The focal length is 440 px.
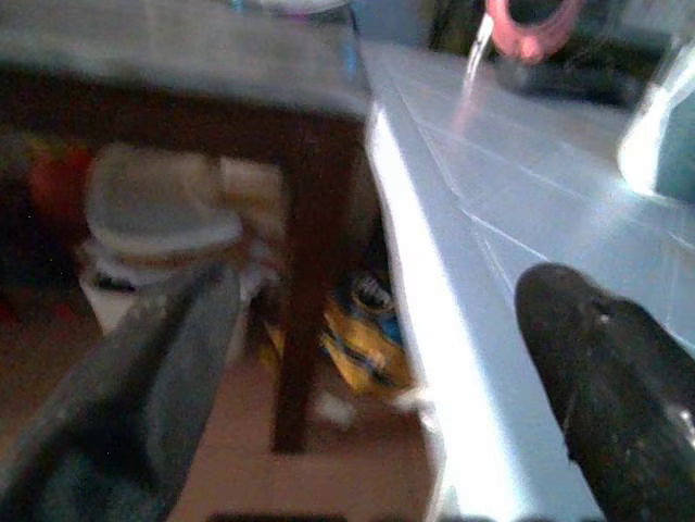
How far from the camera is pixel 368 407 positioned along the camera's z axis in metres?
0.97

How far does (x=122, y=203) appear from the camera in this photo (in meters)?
0.90

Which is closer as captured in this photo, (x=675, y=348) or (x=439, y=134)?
(x=675, y=348)

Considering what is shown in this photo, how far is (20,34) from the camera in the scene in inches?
15.21

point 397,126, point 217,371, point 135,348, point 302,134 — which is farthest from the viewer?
point 302,134

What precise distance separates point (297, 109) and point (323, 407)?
700 mm

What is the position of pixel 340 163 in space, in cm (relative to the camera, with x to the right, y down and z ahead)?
(-1.1, -10.0, 47.1)

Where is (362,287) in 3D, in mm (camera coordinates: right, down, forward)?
(24, 64, 970)

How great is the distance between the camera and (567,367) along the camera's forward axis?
8.0 cm

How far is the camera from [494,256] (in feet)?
0.74

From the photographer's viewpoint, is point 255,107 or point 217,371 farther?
point 255,107

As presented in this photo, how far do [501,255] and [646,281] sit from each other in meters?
0.09

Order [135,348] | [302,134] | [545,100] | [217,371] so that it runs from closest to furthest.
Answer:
[135,348], [217,371], [302,134], [545,100]

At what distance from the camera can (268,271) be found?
91.1 centimetres

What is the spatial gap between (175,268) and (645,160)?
781mm

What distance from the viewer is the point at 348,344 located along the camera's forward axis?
89.3 cm

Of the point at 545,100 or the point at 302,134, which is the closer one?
the point at 302,134

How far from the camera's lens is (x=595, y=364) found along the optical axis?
7.2 centimetres

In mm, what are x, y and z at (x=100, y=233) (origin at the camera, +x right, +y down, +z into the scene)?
(-471, -47, 830)

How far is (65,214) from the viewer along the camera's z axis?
965mm

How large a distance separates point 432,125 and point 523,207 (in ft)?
0.48

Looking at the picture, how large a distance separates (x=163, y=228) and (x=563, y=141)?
0.73 metres

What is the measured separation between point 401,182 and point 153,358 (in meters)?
0.26
